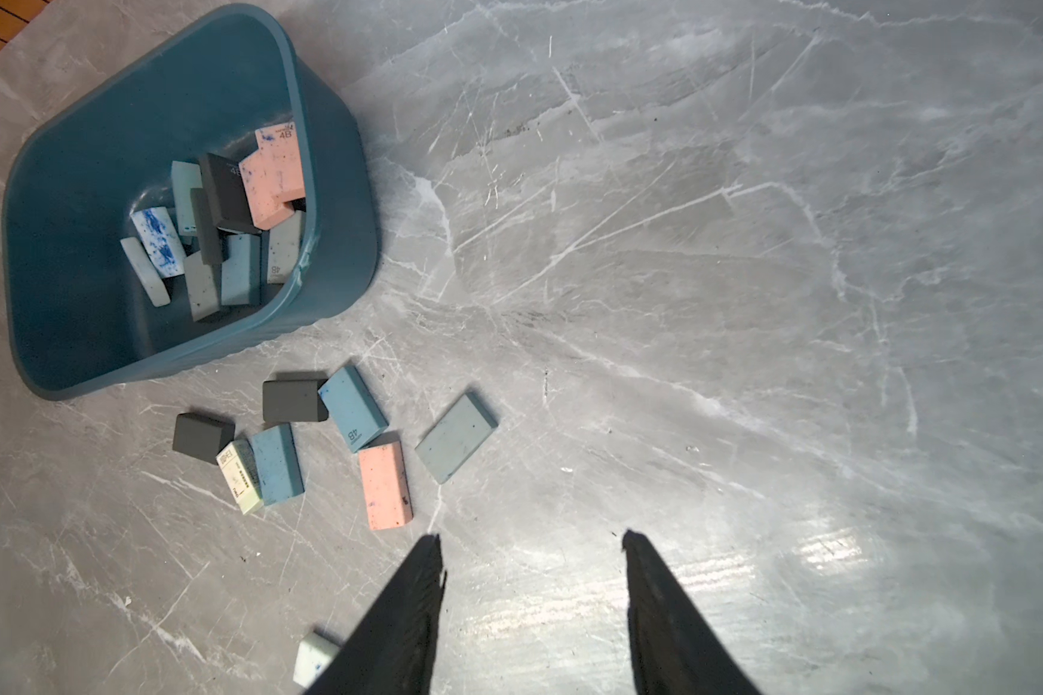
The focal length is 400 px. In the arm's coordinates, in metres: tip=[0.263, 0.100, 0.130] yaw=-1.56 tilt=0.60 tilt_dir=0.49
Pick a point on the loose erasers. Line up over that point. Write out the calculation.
Loose erasers: pixel (352, 415)
Where the gripper would land: (605, 448)
Error right in the image ≈ -0.150 m
Error up in the image ≈ 0.010 m
Image right, in the arm's axes = (cos(yaw), sin(yaw)) = (cos(-1.56), sin(-1.56)) = (0.011, -1.000)
Image up, in the arm's axes = (-sin(yaw), cos(yaw)) = (1.000, 0.011)
Move = error right × image right + error up × image up = -0.150 × (0.011, -1.000) + 0.010 × (1.000, 0.011) = (0.008, 0.150) m
New position = tip + move = (0.263, 0.100) + (0.008, 0.150) = (0.271, 0.250) m
Length of the move = √(0.008² + 0.150²) = 0.150 m
Lined up before moving (within 0.02 m)? 0.150 ≥ 0.02, so no
